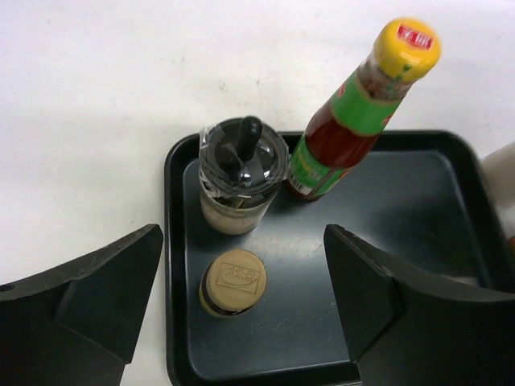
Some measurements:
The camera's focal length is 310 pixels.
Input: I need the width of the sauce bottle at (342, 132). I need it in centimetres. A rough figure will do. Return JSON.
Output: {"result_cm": 4}
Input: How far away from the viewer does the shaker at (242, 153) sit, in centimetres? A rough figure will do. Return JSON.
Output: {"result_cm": 20}
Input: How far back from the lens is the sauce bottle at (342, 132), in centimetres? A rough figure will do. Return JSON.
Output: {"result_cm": 22}
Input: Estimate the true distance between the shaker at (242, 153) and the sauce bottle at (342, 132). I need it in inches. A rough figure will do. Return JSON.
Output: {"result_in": 3}
